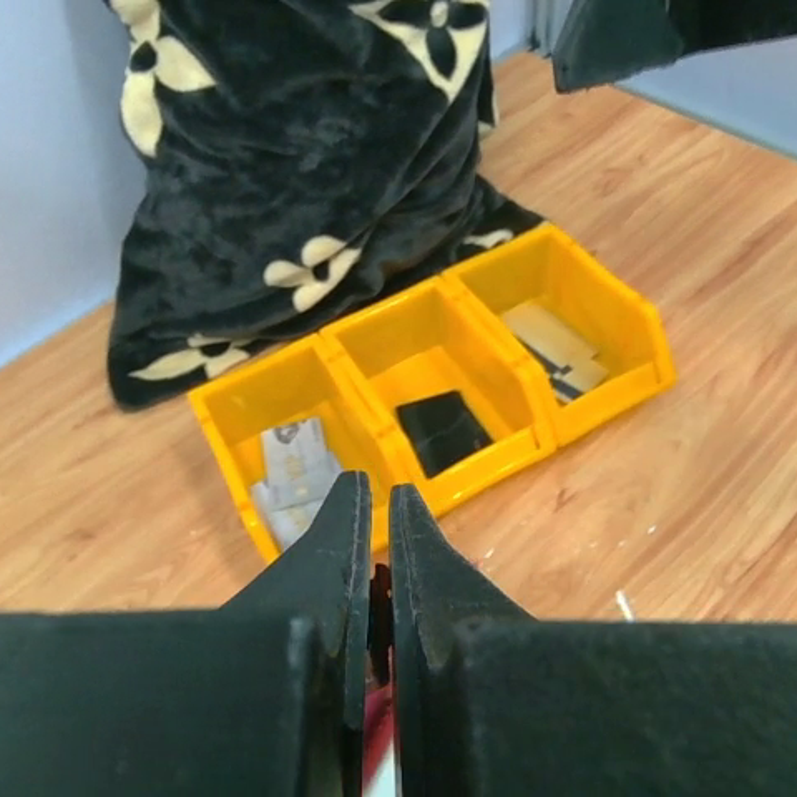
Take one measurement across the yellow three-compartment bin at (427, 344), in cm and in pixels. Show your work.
Physical size ≈ 36.2 cm
Opposite edges: (230, 496), (645, 301)
Size in the image = √((645 − 230)² + (496 − 301)²) = 459 px
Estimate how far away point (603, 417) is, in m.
0.577
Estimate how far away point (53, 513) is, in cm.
61.7
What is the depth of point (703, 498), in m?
0.558
